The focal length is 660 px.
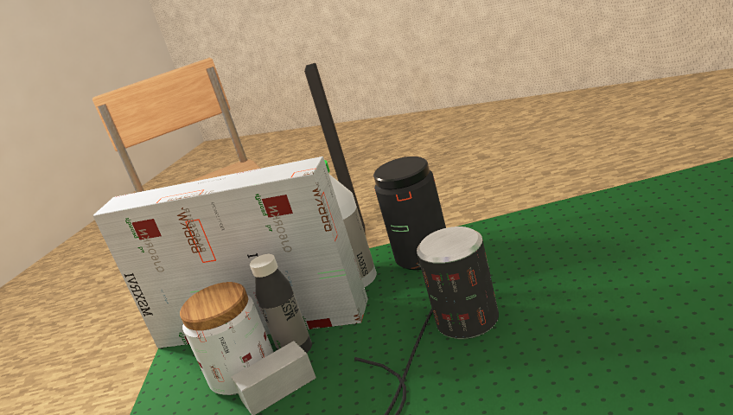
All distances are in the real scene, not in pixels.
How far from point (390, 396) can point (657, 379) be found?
0.262 metres

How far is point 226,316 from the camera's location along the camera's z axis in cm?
73.1

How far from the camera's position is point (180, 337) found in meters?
0.895

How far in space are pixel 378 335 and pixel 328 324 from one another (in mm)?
76

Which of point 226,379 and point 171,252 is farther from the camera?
point 171,252

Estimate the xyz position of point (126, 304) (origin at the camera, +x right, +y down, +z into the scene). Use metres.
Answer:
(-0.976, 0.396, 2.698)

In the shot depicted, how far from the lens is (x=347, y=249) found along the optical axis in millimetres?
831

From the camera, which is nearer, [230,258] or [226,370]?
[226,370]

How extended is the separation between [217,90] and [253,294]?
162.4cm

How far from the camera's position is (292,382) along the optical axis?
74.4 centimetres

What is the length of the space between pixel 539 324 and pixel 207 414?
15.28 inches

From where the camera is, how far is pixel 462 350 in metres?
0.735

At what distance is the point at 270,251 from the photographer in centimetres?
80.7

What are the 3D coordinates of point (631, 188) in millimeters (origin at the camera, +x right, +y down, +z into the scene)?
(385, -28, 962)

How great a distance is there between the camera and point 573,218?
3.047 feet

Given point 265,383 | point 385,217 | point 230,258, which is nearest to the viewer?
point 265,383

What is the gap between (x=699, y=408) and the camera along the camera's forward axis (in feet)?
1.901

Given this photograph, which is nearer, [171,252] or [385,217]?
[171,252]

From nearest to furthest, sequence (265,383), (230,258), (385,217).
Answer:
1. (265,383)
2. (230,258)
3. (385,217)

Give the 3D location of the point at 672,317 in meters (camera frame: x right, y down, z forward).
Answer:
(0.320, 0.115, 0.692)

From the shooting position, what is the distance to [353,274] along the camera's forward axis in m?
0.838

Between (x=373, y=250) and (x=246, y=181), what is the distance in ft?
0.920

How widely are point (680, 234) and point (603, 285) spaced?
138 mm
